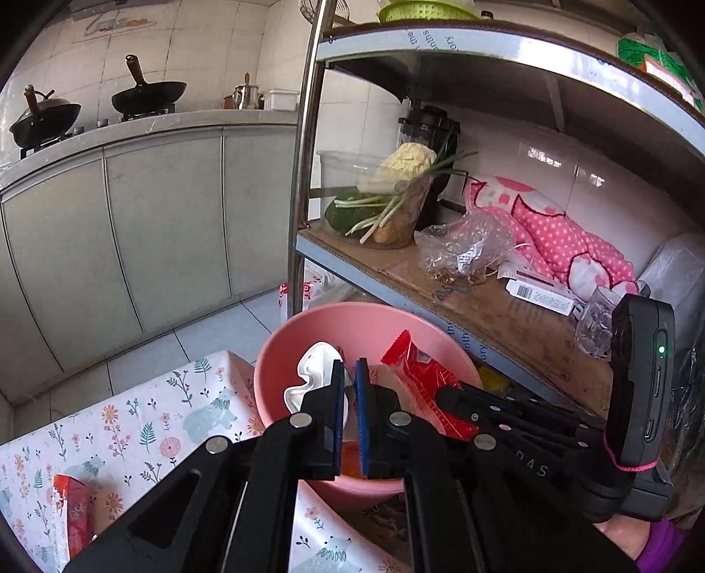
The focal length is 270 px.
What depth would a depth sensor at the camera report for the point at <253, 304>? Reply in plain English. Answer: From where the picture was taken, the point at <253, 304> is about 111 centimeters away.
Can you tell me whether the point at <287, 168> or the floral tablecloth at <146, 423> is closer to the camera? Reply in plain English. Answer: Between the point at <287, 168> and the floral tablecloth at <146, 423>, the one more in the foreground is the floral tablecloth at <146, 423>.
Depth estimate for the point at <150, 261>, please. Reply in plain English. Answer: The point at <150, 261> lies at roughly 70 centimeters from the camera.
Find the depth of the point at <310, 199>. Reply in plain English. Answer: Looking through the camera, the point at <310, 199> is about 54 centimeters away.
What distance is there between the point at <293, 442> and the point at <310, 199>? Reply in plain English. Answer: From the point at <293, 442> to the point at <310, 199> it is 54 centimeters.
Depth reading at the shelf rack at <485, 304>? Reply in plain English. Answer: The z-distance from the camera to the shelf rack at <485, 304> is 36 centimeters.
